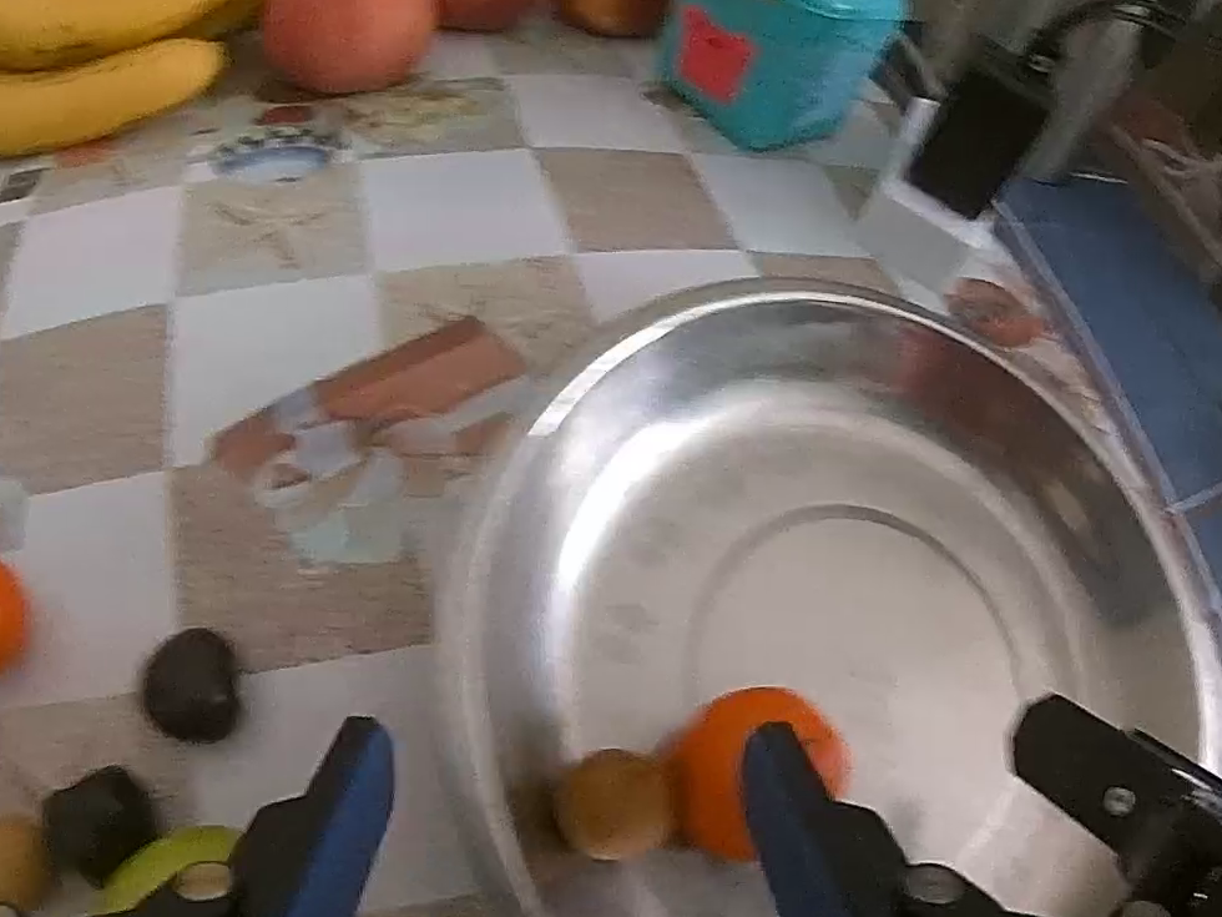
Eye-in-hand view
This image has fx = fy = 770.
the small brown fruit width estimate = 2.6 cm
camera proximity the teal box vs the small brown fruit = the small brown fruit
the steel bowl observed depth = 21.0 cm
